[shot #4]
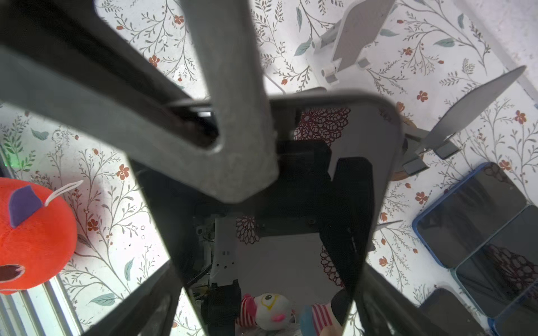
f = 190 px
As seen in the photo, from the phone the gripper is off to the left.
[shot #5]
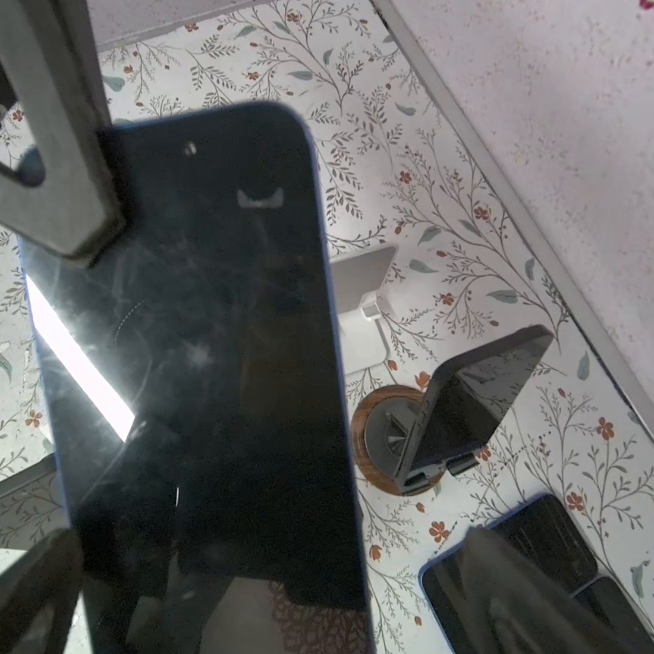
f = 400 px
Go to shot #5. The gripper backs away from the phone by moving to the left.
